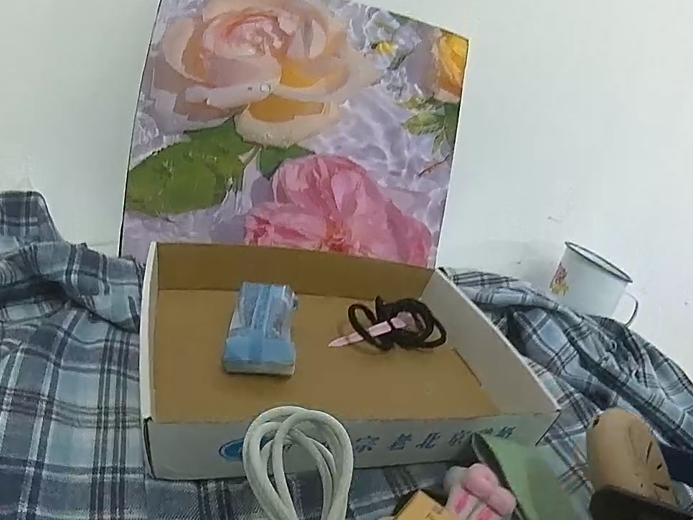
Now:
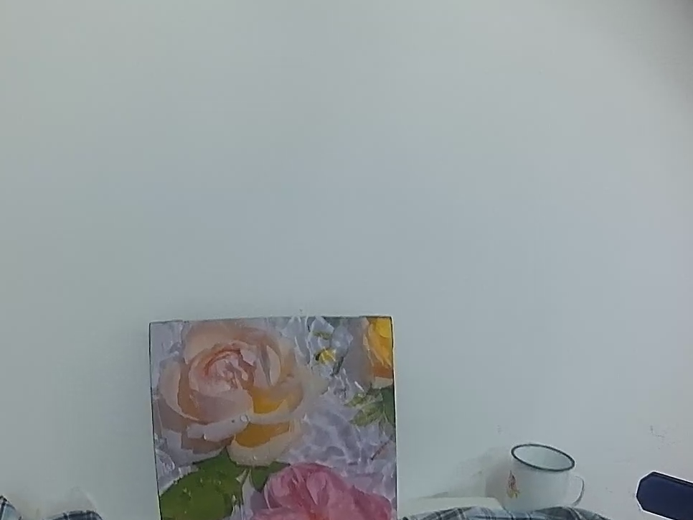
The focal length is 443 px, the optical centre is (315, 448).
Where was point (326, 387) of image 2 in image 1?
[379, 79]
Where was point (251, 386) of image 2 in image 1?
[283, 55]
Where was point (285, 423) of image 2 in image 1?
[319, 104]
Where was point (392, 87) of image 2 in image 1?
out of view
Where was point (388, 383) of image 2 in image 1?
[453, 100]
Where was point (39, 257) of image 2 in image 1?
out of view
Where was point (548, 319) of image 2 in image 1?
[622, 133]
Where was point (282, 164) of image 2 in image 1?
out of view
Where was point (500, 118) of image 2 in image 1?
out of view
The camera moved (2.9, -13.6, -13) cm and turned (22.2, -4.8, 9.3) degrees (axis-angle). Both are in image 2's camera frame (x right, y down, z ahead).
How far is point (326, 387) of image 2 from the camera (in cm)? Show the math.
Match in image 1: (379, 79)
Lens distortion: too large to triangulate
Estimated depth ≈ 52.9 cm
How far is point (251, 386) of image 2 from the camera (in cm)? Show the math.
Match in image 1: (283, 55)
Lens distortion: too large to triangulate
Estimated depth ≈ 51.2 cm
